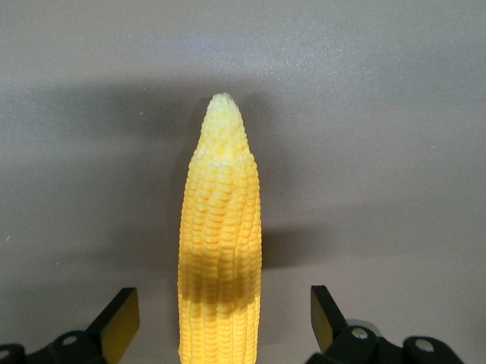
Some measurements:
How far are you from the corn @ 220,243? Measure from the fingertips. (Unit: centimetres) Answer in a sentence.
The corn @ 220,243 is located 3.4 cm from the end effector's fingertips.

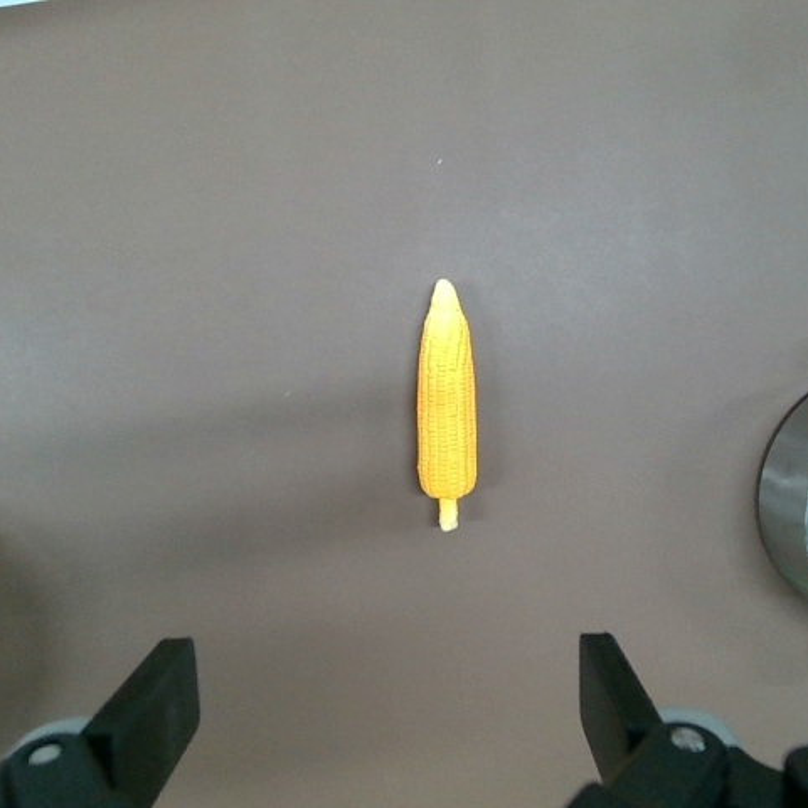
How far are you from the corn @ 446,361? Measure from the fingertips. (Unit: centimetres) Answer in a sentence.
The corn @ 446,361 is located 37.6 cm from the end effector's fingertips.

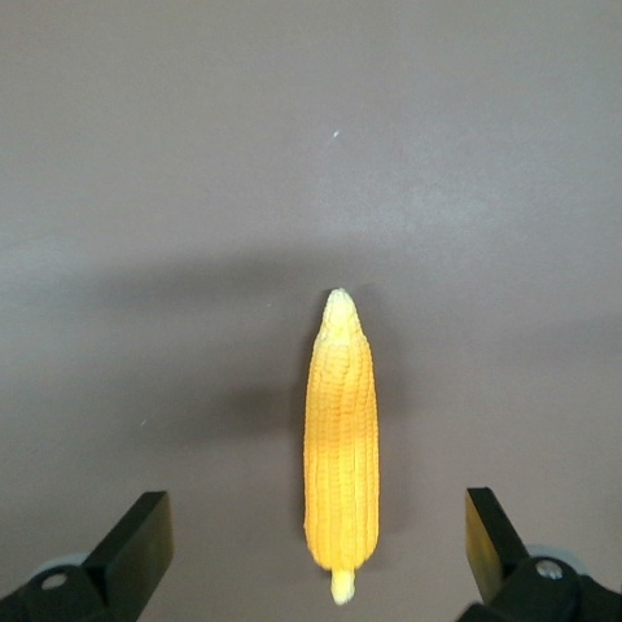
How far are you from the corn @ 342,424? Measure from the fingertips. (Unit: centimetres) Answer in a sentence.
The corn @ 342,424 is located 14.3 cm from the end effector's fingertips.

